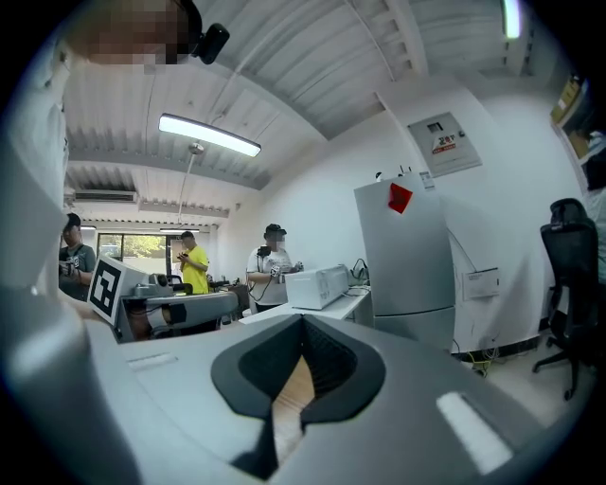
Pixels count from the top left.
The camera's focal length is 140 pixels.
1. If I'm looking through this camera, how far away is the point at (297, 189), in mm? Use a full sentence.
The point at (297, 189) has a depth from the camera of 2166 millimetres.
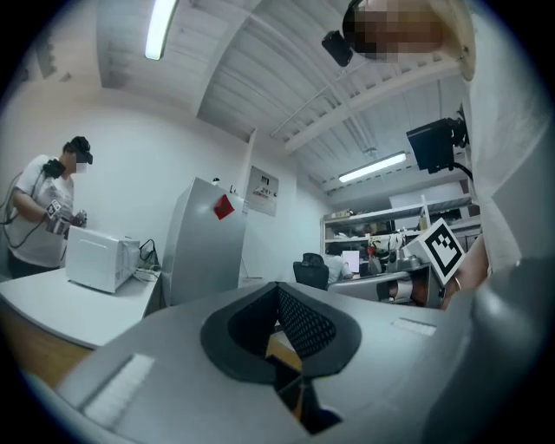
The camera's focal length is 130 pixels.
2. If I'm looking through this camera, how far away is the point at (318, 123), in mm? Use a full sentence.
The point at (318, 123) has a depth from the camera of 1570 millimetres.
